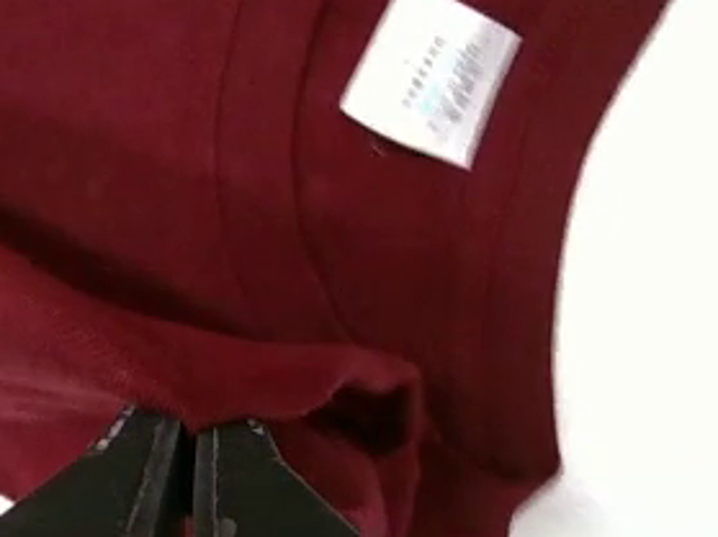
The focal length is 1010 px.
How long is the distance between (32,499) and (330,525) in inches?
1.15

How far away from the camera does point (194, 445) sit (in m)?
0.126

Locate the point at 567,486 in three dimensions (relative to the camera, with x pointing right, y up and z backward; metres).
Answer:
(0.048, -0.051, -0.239)

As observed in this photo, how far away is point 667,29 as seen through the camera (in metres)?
0.221

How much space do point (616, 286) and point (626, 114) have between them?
0.038m

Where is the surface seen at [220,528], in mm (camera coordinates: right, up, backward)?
(-13, -23, -89)

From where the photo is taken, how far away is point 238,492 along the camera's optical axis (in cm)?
9.8

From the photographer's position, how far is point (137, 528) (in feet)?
0.294

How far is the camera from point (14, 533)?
0.279 feet

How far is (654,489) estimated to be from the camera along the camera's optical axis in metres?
0.236

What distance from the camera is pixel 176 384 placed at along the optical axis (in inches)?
5.80

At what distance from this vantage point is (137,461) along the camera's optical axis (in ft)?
0.351

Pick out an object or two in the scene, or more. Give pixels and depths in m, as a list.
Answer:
- white label (431, 78): 0.220 m
